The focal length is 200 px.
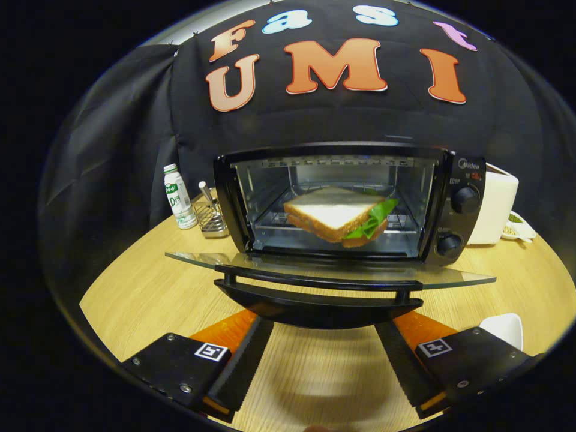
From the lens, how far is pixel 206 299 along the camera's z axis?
237 mm

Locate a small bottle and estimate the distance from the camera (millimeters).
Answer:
(178,204), 413 millimeters

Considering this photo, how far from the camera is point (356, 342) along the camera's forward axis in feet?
0.511

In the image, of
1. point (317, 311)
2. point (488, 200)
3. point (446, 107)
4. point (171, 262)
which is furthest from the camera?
point (446, 107)

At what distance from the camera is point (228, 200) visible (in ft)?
0.789

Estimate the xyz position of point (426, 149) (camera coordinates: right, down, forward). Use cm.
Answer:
(13.2, -7.9, 14.7)

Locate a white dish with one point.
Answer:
[505, 328]

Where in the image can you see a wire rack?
[210,219]

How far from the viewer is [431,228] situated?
0.188 m

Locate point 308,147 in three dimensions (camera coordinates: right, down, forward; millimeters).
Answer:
(18, -78, 186)

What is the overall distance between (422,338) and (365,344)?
4.59 inches

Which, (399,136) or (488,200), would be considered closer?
(488,200)

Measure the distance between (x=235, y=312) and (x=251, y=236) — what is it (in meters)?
0.122

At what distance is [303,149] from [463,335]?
0.701 feet

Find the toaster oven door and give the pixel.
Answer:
(326, 269)

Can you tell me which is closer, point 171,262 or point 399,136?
point 171,262

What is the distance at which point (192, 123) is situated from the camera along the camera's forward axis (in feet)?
2.310

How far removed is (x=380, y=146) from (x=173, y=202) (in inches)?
17.29

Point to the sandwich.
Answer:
(337,213)

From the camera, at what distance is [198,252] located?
345mm

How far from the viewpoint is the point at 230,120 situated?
0.654 m

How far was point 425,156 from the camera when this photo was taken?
150 mm

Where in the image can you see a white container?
(496, 207)
